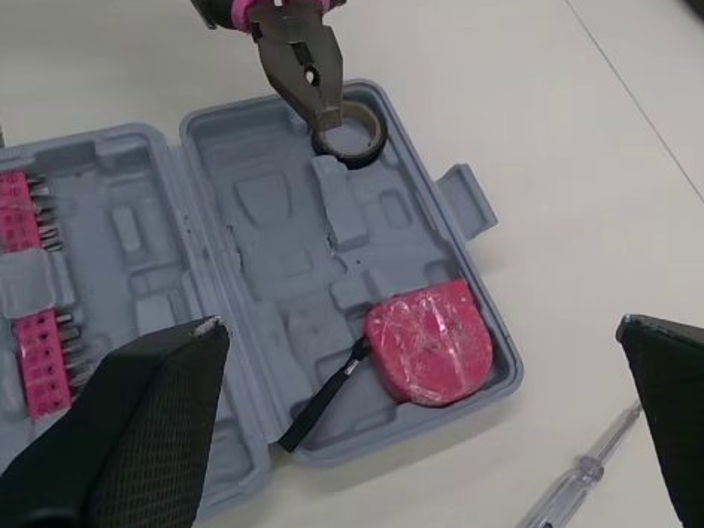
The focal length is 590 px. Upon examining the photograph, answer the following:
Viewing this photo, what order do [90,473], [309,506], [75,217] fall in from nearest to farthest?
[90,473]
[309,506]
[75,217]

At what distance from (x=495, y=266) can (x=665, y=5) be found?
31.8 cm

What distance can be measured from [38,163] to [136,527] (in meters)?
0.283

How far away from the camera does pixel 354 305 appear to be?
11.57 inches

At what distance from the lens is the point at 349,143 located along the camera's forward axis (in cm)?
33.8

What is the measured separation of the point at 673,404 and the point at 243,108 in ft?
0.949

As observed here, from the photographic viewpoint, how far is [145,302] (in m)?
0.272

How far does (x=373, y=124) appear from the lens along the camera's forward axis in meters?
0.342

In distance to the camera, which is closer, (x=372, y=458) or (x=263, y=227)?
(x=372, y=458)

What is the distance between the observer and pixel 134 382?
0.229 ft

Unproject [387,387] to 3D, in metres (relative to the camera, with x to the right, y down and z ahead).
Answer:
(0.017, 0.060, 0.278)

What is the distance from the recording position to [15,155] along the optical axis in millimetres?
293

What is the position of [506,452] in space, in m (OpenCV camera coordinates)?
(0.076, 0.094, 0.280)

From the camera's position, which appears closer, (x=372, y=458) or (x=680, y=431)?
(x=680, y=431)

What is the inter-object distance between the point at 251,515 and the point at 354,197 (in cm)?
16.7

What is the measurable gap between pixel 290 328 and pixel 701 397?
0.226 metres

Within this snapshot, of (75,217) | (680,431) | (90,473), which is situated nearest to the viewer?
(90,473)

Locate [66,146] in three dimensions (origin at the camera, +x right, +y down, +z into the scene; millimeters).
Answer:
(-144, -59, 301)

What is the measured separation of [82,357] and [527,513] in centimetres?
21.8

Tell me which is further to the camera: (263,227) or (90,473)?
(263,227)

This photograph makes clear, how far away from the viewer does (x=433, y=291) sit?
29.2 centimetres

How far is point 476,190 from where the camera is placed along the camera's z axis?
309 mm

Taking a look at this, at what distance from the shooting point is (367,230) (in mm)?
310
